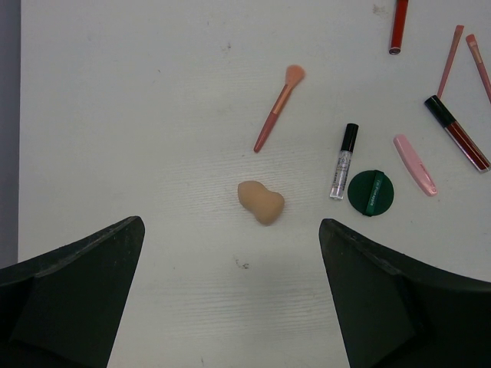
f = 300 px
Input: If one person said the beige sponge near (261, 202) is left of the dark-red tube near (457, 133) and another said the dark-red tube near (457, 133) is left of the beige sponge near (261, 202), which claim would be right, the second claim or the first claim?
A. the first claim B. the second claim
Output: A
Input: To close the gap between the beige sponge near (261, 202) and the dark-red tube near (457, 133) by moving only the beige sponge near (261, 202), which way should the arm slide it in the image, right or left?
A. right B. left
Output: A
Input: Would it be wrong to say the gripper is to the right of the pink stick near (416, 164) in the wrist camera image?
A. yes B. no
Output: A
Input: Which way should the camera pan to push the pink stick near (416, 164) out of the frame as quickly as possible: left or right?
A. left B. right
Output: A
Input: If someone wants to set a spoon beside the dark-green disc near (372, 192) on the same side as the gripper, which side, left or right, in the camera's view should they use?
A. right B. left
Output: B
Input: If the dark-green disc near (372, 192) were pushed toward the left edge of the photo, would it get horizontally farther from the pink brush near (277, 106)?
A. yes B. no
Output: B
